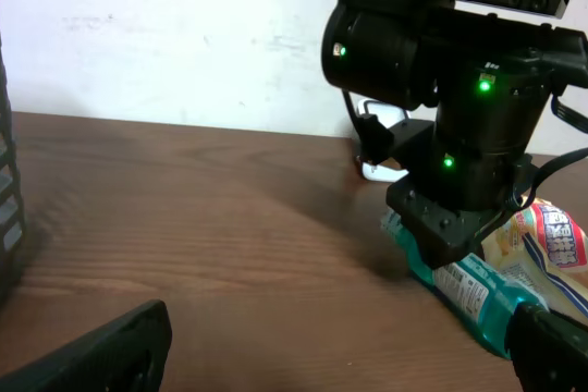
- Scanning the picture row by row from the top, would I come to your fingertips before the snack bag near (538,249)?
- No.
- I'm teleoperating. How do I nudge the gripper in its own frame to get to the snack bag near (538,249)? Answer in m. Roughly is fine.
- Right 0.20 meters, down 0.13 meters and forward 0.22 meters.
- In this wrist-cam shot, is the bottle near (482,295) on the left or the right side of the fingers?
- Right.
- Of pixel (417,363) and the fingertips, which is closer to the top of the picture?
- The fingertips.
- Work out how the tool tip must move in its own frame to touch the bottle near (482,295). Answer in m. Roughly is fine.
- Right 0.12 meters, down 0.14 meters and forward 0.16 meters.
